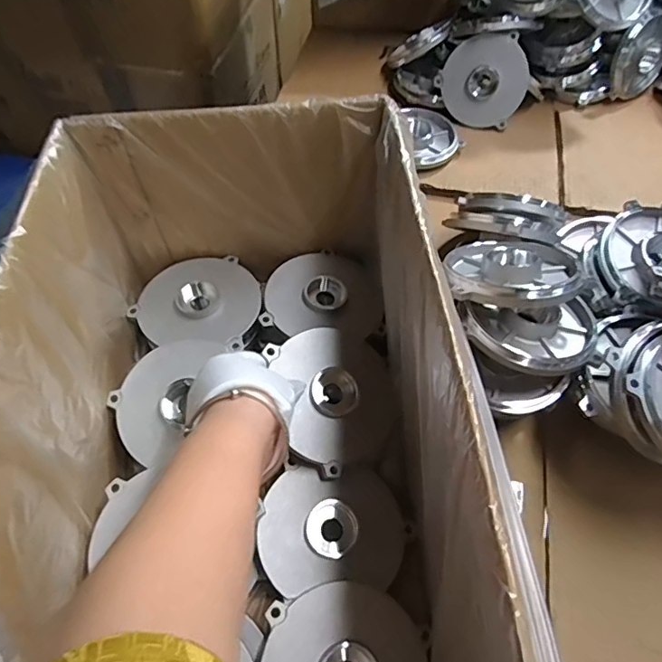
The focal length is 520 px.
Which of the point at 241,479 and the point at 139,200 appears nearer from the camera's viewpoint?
the point at 241,479

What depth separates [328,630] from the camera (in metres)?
0.35

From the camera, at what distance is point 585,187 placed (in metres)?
0.66

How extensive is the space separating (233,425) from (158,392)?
16.8cm

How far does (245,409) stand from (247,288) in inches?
8.75

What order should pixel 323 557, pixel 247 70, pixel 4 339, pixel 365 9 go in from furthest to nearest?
pixel 247 70, pixel 365 9, pixel 323 557, pixel 4 339

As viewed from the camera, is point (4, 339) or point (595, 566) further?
point (595, 566)

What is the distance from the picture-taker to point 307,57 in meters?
0.85

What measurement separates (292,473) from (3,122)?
1612 mm

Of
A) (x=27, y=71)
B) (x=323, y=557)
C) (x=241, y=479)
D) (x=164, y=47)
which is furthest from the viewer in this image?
(x=27, y=71)

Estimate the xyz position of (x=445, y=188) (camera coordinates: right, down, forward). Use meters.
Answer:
(0.146, -0.182, 0.658)

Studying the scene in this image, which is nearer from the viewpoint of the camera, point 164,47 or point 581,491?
point 581,491

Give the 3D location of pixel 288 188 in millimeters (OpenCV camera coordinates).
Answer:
(-37, -128, 468)

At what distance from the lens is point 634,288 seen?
486mm

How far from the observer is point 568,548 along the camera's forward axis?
0.42 meters

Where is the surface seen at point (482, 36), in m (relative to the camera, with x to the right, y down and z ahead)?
(0.196, -0.381, 0.667)

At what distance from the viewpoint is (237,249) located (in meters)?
0.53

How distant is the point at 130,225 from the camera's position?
0.48 meters

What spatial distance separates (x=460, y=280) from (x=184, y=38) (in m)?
1.06

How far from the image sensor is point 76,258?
393 mm

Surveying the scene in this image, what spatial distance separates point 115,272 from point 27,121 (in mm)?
1346

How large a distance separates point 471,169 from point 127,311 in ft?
1.52

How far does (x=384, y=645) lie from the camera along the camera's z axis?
351mm
